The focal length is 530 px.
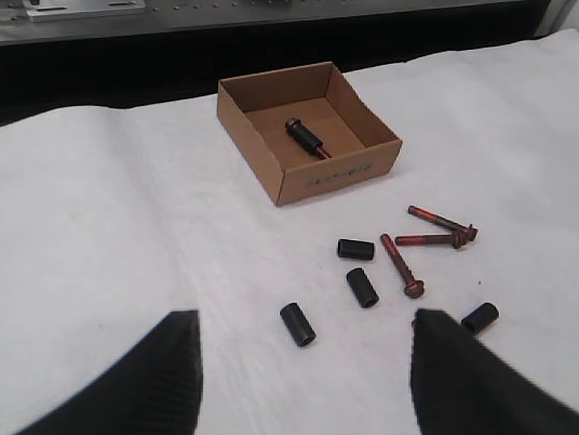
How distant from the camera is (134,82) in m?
0.621

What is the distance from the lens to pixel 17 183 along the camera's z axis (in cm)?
48.2

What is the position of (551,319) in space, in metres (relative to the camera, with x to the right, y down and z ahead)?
(0.245, 0.096, 0.500)

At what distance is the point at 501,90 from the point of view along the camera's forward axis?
0.734m

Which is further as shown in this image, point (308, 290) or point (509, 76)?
point (509, 76)

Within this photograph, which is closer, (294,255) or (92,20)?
(294,255)

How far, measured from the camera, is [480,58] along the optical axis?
2.549 ft

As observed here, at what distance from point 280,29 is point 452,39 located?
30.6cm

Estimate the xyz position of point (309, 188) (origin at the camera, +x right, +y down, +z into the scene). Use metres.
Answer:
(0.020, -0.029, 0.531)

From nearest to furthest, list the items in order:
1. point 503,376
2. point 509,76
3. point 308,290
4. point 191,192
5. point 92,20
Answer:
point 503,376
point 308,290
point 191,192
point 92,20
point 509,76

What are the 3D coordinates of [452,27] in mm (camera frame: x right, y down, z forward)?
(243, -283, 791)

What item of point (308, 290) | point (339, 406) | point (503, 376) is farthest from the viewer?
point (308, 290)

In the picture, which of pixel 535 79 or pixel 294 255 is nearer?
pixel 294 255

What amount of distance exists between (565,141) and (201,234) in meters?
0.492

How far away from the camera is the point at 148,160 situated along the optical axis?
0.535 m

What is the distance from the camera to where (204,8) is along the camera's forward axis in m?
0.628

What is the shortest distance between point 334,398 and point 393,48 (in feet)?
1.754

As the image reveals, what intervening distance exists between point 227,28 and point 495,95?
0.372m

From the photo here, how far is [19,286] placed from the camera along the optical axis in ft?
1.395

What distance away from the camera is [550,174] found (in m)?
0.637

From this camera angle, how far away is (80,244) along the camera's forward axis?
0.457m

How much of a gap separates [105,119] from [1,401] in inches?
11.00

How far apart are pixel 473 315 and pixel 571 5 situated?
0.675m
